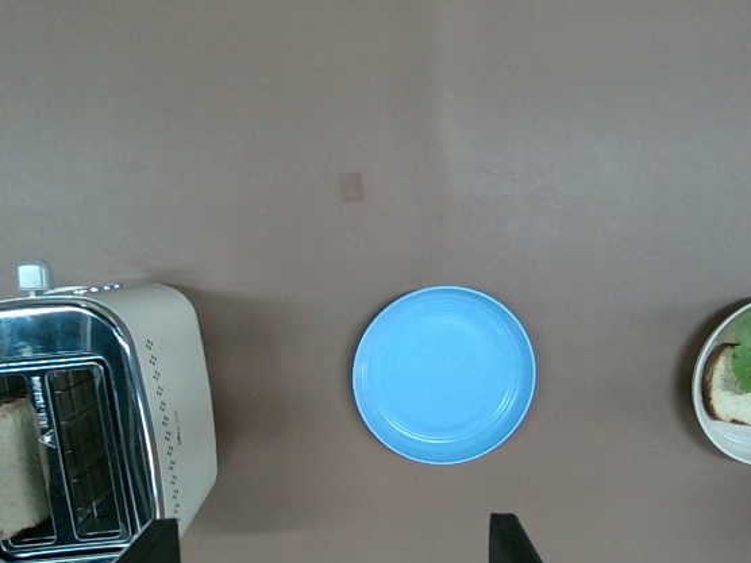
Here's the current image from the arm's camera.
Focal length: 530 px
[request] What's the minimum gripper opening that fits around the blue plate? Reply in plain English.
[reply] 19.9 centimeters wide.
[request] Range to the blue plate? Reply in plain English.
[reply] 58.1 centimeters, roughly.
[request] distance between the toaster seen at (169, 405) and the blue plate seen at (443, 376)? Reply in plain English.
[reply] They're about 28.7 centimeters apart.
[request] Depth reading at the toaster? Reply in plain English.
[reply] Its depth is about 44.6 centimeters.
